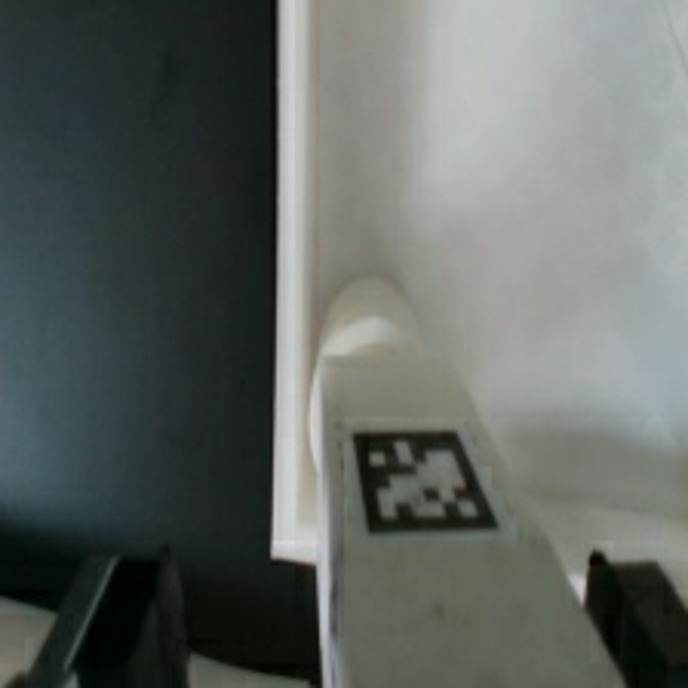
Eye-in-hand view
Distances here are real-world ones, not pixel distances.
Question: I'd like to know the distance between pixel (231,185) and pixel (19,59).
Answer: 0.064 m.

Question: Camera-to-pixel (591,130) range?
Answer: 0.138 m.

Question: Pixel (231,185) — depth?
Answer: 0.145 m.

Question: Any idea how far pixel (496,437) is from pixel (127,84)?
Answer: 0.127 m.

Question: Pixel (367,32) — depth?
Answer: 0.135 m.

Question: Could you estimate how far pixel (127,84) is from the camera?
Answer: 0.141 m.

Question: How far away from the viewer does pixel (649,370) sit?
Answer: 0.150 m.

Question: Guess how far pixel (19,59) is from the lens.
Answer: 0.141 m.

